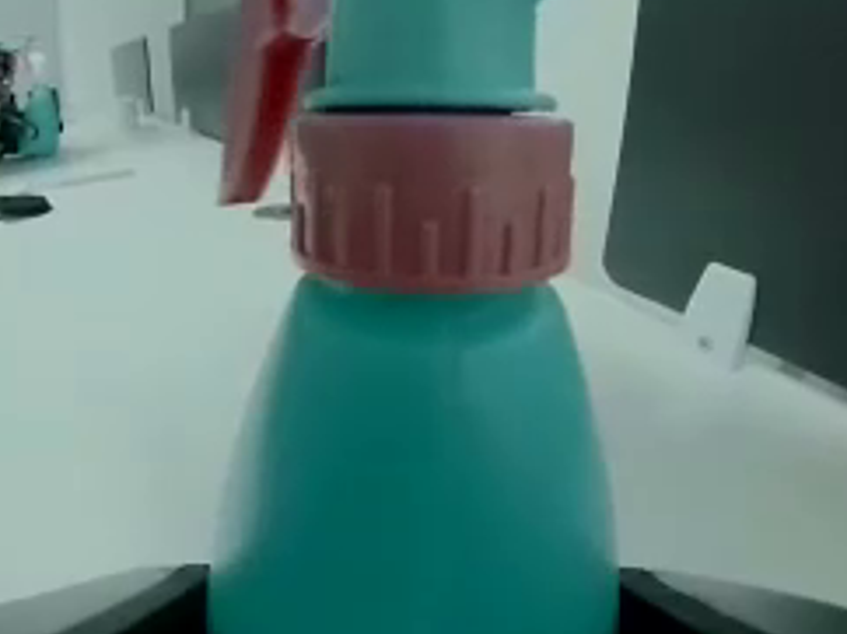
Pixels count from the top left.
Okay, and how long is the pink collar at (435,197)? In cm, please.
3.8 cm
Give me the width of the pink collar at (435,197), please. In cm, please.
2.2 cm
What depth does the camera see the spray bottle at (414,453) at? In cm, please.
6.8 cm
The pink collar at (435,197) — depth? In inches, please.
2.5 in
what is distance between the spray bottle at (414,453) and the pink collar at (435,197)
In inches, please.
1.3 in
